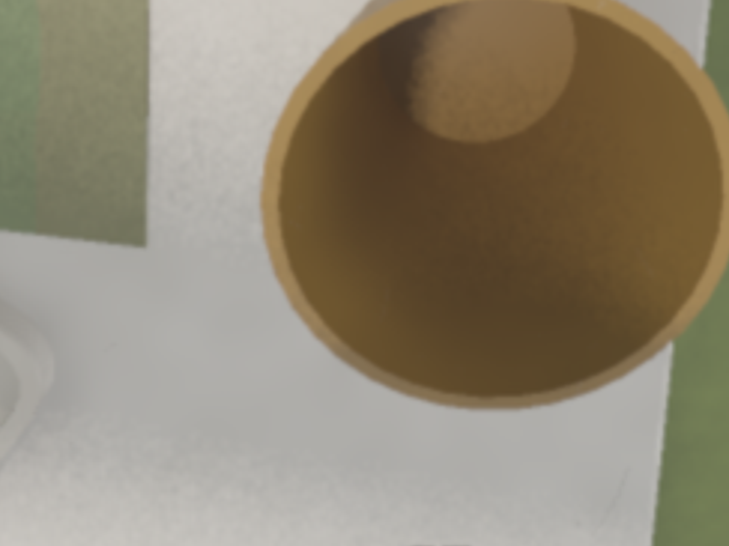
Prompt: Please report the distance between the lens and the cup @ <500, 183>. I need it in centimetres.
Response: approximately 24.2 cm

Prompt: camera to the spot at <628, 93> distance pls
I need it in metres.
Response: approximately 0.205 m

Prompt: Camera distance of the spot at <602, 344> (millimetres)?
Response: approximately 183 mm

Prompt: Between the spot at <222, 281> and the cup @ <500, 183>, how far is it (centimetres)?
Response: approximately 9.3 cm

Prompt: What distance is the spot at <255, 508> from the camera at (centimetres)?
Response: approximately 33.4 cm

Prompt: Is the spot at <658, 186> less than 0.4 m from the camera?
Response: yes

